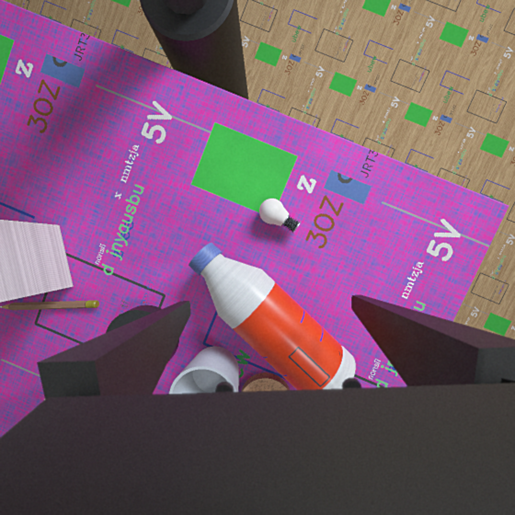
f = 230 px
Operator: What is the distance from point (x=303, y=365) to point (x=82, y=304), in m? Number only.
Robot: 0.232
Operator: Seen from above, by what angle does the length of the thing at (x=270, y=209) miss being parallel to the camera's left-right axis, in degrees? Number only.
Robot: 33
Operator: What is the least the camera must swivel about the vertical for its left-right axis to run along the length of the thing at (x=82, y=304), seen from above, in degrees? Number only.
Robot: 2
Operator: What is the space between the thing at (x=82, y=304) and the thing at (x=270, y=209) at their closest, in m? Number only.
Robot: 0.195
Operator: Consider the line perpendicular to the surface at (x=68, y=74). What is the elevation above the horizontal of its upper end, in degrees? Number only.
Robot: 90
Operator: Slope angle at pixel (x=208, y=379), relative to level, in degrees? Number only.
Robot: 0
